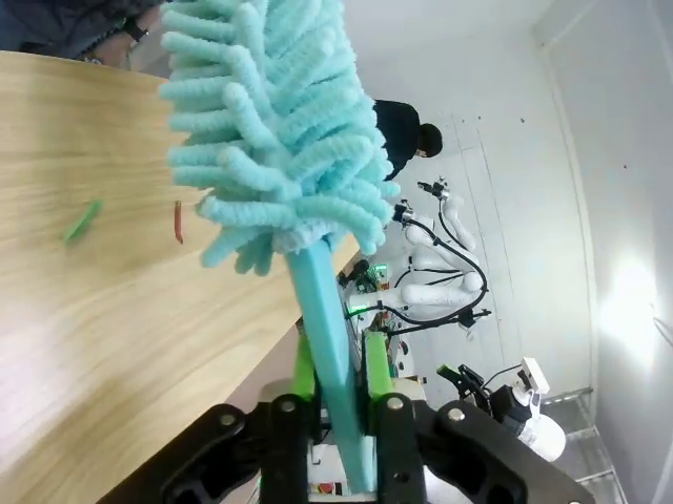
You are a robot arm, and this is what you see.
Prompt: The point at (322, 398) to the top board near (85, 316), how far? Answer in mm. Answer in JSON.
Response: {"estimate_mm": 289}

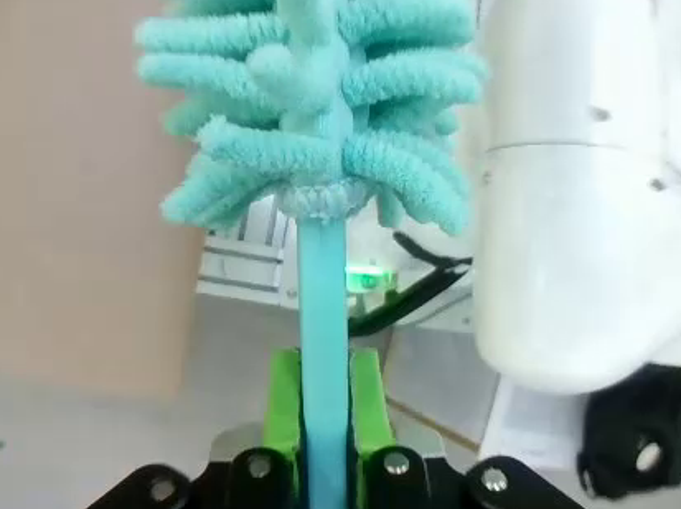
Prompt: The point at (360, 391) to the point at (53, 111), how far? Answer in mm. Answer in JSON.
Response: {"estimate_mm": 388}

